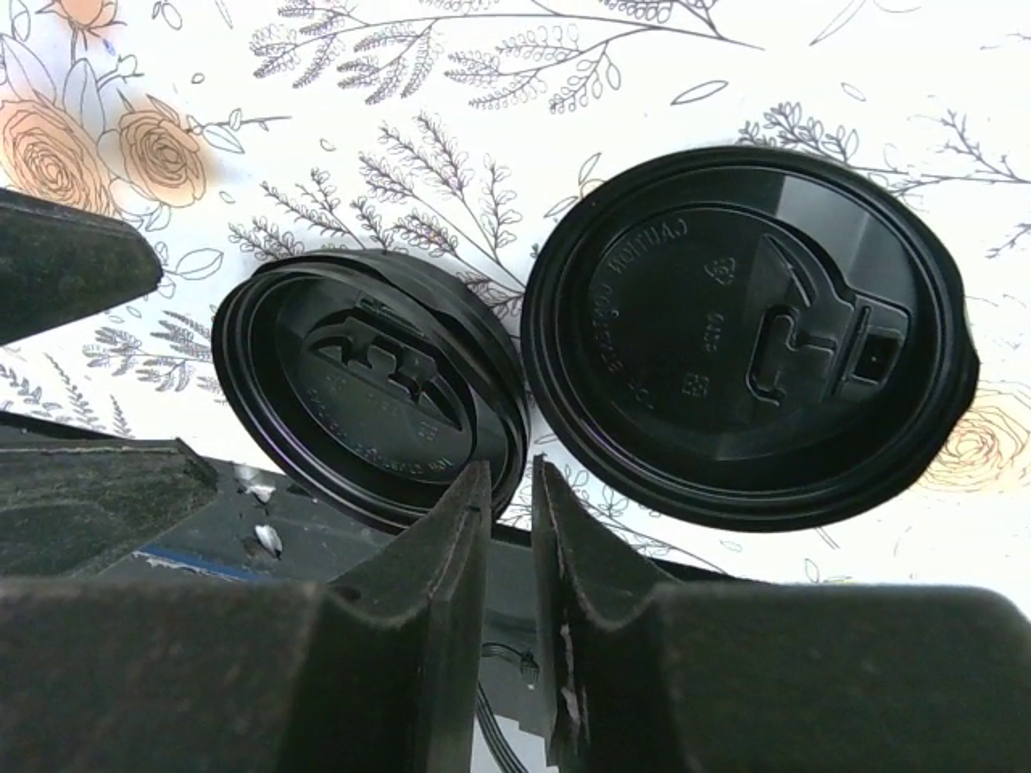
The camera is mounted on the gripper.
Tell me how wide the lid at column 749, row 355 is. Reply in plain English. That'd be about 10 cm.
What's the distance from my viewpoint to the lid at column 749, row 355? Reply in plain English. 15 cm.
